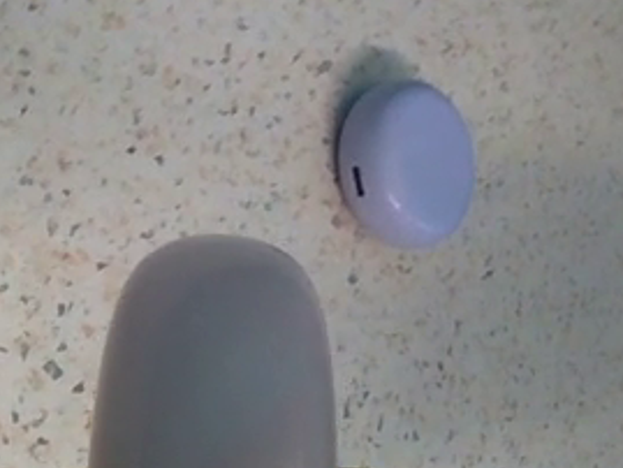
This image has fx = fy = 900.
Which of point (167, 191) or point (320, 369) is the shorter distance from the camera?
point (320, 369)
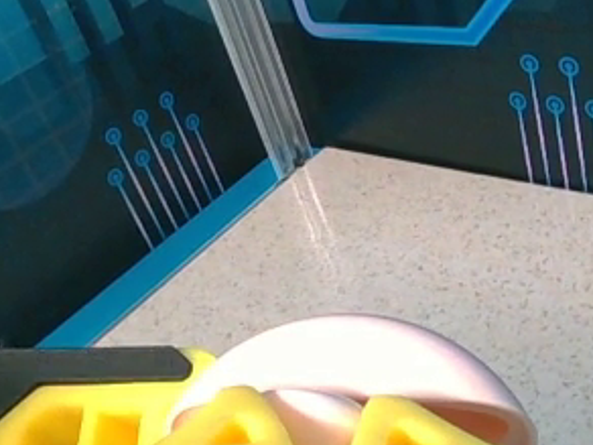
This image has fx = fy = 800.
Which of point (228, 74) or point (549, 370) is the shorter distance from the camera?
point (549, 370)
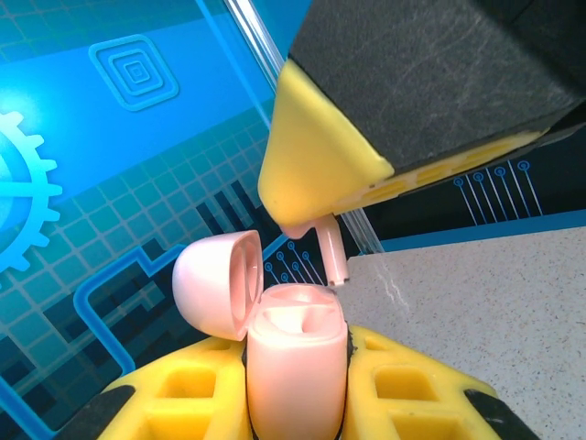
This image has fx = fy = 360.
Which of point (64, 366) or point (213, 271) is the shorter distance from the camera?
point (213, 271)
